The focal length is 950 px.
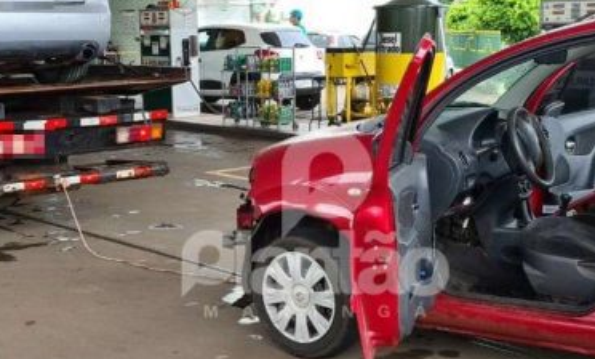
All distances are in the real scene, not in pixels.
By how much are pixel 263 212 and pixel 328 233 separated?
348 millimetres

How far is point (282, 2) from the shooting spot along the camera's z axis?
30193 mm

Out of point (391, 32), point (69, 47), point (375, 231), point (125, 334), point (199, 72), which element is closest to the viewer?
point (375, 231)

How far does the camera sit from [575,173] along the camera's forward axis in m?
4.97

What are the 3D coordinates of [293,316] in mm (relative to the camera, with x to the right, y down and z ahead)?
(-19, 642, 4416)

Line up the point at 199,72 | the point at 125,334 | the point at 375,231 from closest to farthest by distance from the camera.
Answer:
the point at 375,231, the point at 125,334, the point at 199,72

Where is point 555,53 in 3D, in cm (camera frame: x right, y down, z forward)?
(111, -54, 412)

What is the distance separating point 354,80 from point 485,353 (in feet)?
27.5

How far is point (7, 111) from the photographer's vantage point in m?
7.06

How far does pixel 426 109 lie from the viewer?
4333 mm

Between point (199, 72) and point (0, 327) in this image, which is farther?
point (199, 72)

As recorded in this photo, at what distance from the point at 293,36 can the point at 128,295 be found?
1214cm

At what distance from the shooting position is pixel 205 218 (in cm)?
782

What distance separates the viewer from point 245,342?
4.74 metres

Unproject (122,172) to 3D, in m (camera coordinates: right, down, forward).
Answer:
(-1.33, -0.05, 7.18)

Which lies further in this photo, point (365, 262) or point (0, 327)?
point (0, 327)

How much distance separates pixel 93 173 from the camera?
6982 mm

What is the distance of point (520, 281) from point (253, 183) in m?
1.35

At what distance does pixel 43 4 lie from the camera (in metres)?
6.43

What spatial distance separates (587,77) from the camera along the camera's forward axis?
5.20 metres

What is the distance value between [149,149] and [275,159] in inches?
302

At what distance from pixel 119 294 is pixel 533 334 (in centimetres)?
264
